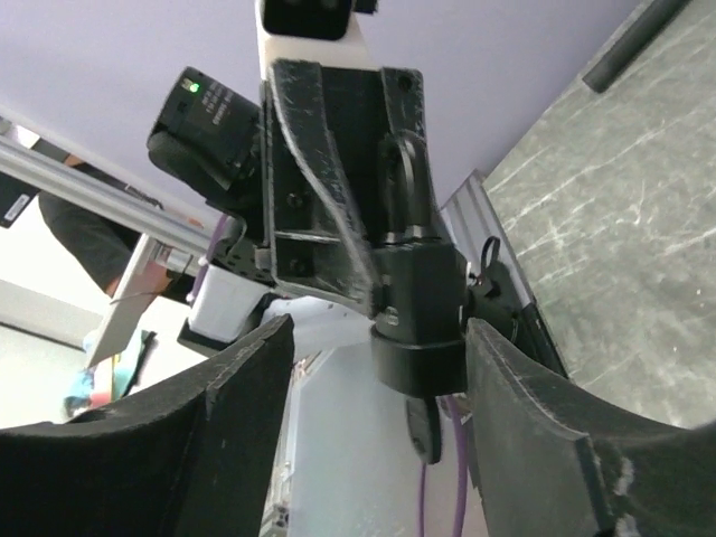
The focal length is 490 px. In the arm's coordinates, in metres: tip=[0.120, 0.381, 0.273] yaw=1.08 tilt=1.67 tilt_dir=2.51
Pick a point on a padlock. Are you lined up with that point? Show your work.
Padlock: pixel (417, 324)
Going straight down, the gripper lands at: (415, 345)
Gap right in the image ≈ 0.005 m
Gap up in the image ≈ 0.003 m
Image right, in the arm's axes = (cos(yaw), sin(yaw)) = (cos(1.08), sin(1.08)) = (0.471, 0.882)
Image up, in the arm's axes = (-sin(yaw), cos(yaw)) = (-0.882, 0.471)
Move = gap right · image right + gap up · image up = 0.005 · (0.471, 0.882) + 0.003 · (-0.882, 0.471) = (0.000, 0.006) m
Target = tip + move = (0.120, 0.381) + (0.000, 0.006) = (0.120, 0.387) m
Length of the move = √(0.000² + 0.006²) = 0.006 m
Lined up (within 0.02 m)? 0.006 < 0.02, so yes
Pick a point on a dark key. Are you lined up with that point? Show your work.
Dark key: pixel (423, 431)
Going straight down, the gripper lands at: (415, 345)
Gap right in the image ≈ -0.028 m
Gap up in the image ≈ -0.008 m
Image right, in the arm's axes = (cos(yaw), sin(yaw)) = (cos(1.08), sin(1.08)) = (0.471, 0.882)
Image up, in the arm's axes = (-sin(yaw), cos(yaw)) = (-0.882, 0.471)
Move = gap right · image right + gap up · image up = -0.028 · (0.471, 0.882) + (-0.008) · (-0.882, 0.471) = (-0.006, -0.028) m
Target = tip + move = (0.120, 0.381) + (-0.006, -0.028) = (0.114, 0.353) m
Length of the move = √((-0.006)² + (-0.028)²) = 0.029 m
Lined up (within 0.02 m)? 0.029 ≥ 0.02, so no
